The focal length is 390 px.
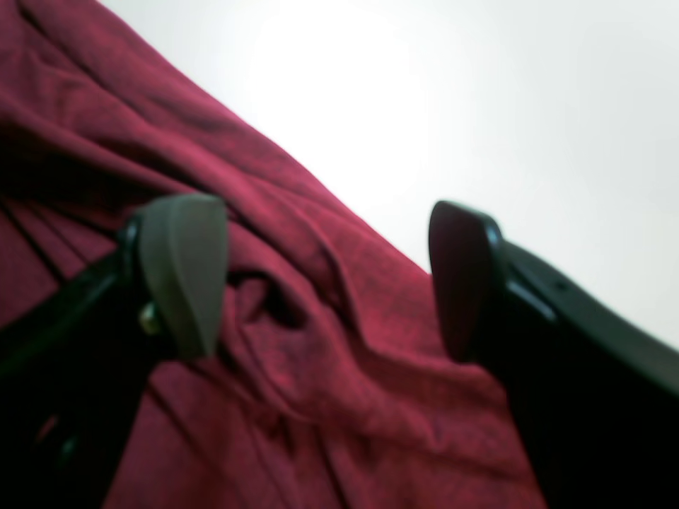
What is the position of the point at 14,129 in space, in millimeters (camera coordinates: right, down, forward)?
(-132, -51, 152)

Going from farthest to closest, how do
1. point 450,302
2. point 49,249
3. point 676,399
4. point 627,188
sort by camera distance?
point 627,188
point 49,249
point 450,302
point 676,399

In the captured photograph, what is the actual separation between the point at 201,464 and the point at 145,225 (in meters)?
0.126

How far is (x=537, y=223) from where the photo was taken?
0.199m

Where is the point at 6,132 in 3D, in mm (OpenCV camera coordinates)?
(-136, -50, 153)

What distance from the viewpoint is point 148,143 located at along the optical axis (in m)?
0.157

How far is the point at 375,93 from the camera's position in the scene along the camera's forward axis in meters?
0.206

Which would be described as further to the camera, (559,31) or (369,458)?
(559,31)

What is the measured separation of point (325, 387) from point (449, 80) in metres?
0.171

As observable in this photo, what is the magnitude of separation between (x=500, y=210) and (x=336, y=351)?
0.111 meters

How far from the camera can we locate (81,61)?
0.188m

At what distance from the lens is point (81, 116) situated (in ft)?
0.532

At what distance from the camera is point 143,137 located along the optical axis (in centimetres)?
15.7

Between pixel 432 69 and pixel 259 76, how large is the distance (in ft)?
0.307

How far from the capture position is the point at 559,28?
8.93 inches

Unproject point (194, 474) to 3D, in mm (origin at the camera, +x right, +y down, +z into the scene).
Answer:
(-60, 90, 157)

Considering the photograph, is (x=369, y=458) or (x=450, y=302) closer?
(x=450, y=302)

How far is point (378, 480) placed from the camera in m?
0.165

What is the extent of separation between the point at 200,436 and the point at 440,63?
220mm

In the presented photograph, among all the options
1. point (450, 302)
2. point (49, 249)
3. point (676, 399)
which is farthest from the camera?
point (49, 249)

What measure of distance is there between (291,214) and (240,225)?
24mm

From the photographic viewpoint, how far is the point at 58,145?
150 millimetres

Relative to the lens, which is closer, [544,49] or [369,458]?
[369,458]
